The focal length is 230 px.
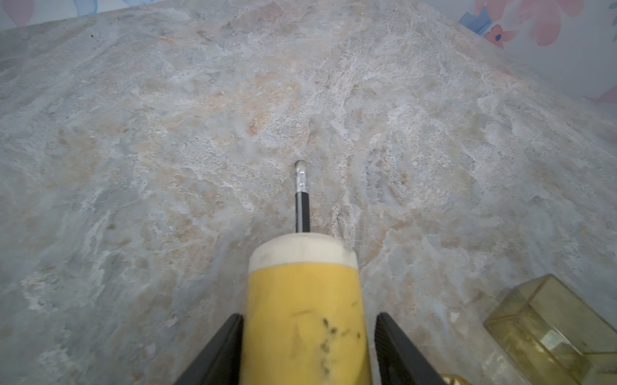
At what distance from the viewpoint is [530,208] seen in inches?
8.01

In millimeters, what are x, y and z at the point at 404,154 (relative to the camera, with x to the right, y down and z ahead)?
(95, -35, 225)

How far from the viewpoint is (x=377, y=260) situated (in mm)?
172

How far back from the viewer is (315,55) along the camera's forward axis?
0.972 ft

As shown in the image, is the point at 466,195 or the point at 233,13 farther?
the point at 233,13

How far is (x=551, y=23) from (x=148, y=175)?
53.7cm

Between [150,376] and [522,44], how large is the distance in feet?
1.882

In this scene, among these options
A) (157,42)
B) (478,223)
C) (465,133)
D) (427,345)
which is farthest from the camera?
(157,42)

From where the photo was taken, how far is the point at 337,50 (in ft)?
1.006

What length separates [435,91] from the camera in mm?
276

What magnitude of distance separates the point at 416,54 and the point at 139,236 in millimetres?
371

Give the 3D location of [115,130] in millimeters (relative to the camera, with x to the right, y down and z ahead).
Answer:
(-180, -54, 215)

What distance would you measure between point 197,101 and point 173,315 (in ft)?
0.627

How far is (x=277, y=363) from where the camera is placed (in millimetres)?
69

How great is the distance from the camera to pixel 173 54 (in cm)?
27.8

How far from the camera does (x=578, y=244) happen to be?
18.9 centimetres

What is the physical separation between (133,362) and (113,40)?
337mm

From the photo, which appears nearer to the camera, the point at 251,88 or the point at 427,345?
the point at 427,345

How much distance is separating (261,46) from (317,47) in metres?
0.074

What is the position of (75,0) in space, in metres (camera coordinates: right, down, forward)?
(-0.323, -0.251, 0.321)

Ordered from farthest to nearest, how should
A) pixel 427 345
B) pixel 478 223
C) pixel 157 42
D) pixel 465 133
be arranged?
1. pixel 157 42
2. pixel 465 133
3. pixel 478 223
4. pixel 427 345

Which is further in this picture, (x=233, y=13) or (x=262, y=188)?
(x=233, y=13)

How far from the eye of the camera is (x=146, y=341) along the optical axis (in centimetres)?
13.9
